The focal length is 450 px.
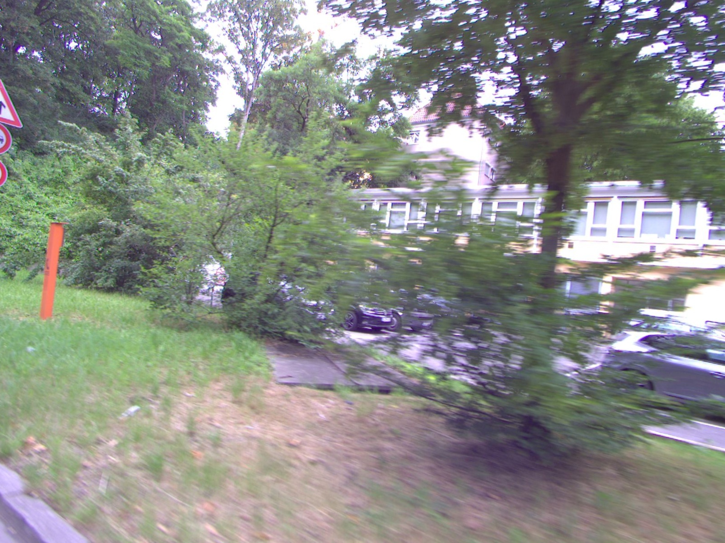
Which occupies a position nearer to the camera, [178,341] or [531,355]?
[531,355]

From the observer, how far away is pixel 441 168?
2.10 m

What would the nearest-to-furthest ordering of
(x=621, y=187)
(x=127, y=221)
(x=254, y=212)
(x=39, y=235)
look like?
(x=621, y=187) < (x=254, y=212) < (x=127, y=221) < (x=39, y=235)

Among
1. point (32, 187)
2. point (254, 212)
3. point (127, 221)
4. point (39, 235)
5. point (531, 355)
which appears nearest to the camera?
point (531, 355)

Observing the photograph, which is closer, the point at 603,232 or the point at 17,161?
the point at 603,232

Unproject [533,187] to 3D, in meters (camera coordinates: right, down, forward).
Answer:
(1.88, -0.89, 4.89)

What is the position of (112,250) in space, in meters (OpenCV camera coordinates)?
(-7.81, -0.62, 14.18)

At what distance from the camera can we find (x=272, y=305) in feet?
27.2

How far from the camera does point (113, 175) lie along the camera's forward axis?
44.1 ft

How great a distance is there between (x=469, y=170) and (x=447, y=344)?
116 cm

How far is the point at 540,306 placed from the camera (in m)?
3.14

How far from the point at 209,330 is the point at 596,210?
21.5 meters

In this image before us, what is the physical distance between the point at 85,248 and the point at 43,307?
6.46 metres

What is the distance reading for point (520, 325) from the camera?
256 cm

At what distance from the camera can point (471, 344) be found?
10.3ft

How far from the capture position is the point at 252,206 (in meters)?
10.0

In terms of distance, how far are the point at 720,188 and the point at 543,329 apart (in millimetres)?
2913

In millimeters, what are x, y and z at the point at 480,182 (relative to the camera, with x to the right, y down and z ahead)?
(483, -350, 1824)

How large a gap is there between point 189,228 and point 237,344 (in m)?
3.12

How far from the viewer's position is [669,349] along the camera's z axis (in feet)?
13.2

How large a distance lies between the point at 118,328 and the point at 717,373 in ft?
33.8

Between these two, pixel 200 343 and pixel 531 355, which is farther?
pixel 200 343

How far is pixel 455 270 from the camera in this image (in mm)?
2454
